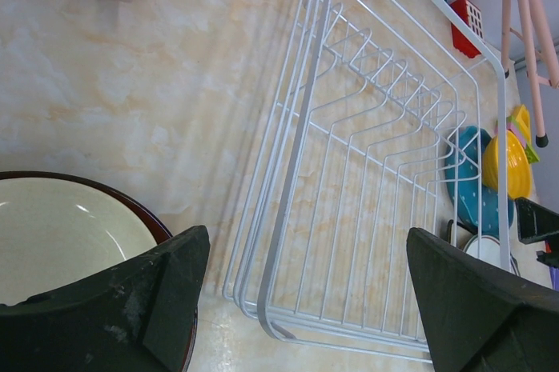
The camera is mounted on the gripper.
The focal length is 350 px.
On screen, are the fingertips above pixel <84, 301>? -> yes
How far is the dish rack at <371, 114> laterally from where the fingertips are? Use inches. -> right 3.5 in
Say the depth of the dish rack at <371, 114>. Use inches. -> ~18.6 in
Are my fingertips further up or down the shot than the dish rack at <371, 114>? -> down
